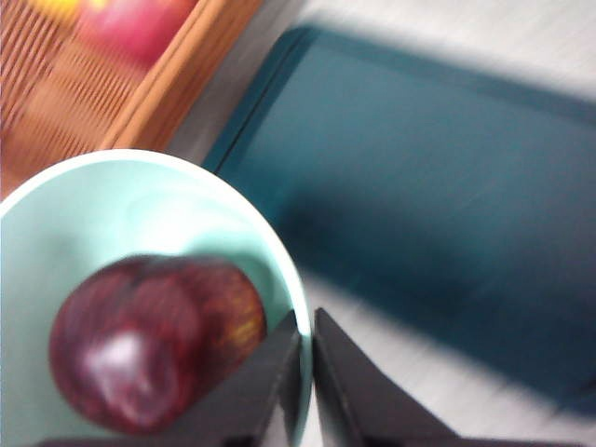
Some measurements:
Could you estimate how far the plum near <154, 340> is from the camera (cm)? 10.9 cm
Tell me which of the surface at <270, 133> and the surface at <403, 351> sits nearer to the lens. the surface at <403, 351>
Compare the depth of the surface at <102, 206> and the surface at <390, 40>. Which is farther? the surface at <390, 40>
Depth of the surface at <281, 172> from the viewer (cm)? 27.4 cm
